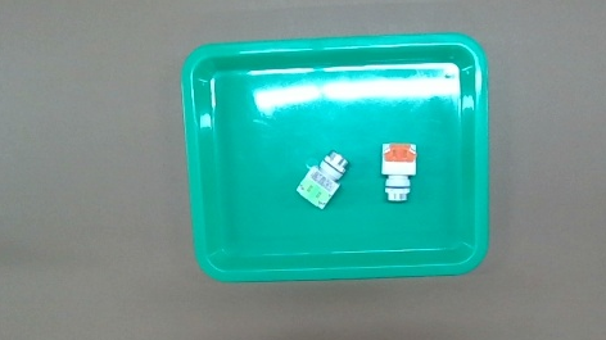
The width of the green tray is 0.328 m.
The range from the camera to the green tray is 0.569 m.
